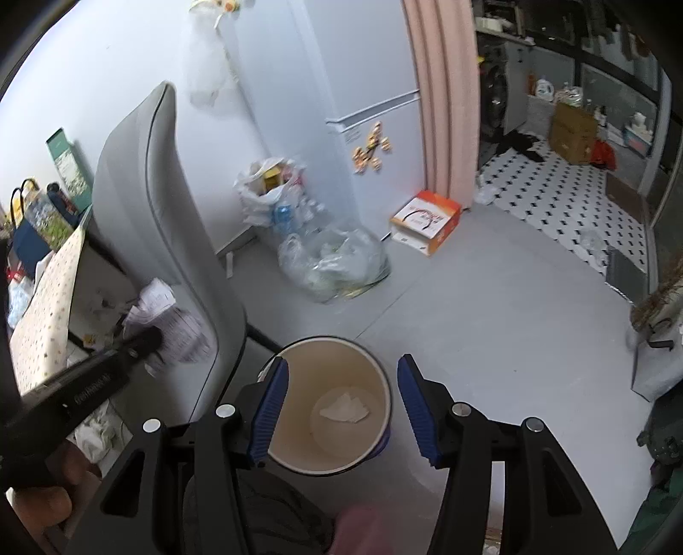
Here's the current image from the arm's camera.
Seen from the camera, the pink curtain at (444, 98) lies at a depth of 71.9 cm.
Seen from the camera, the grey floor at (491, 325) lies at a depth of 81.1 cm.
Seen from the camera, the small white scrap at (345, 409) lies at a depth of 58.0 cm.
